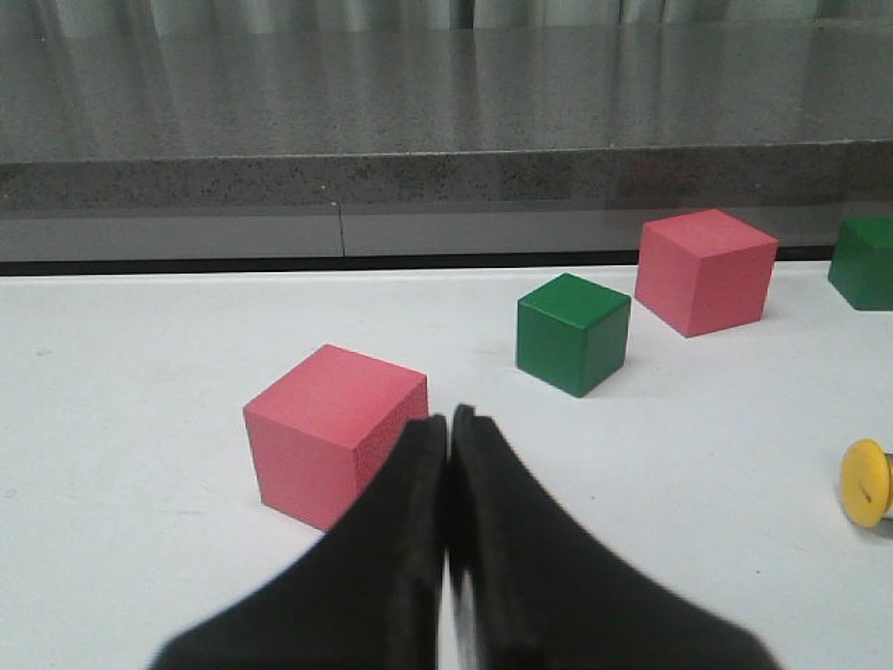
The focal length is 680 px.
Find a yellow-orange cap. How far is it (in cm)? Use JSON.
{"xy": [867, 478], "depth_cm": 30.8}
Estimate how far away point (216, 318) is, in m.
0.50
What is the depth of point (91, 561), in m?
0.32
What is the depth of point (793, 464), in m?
0.35
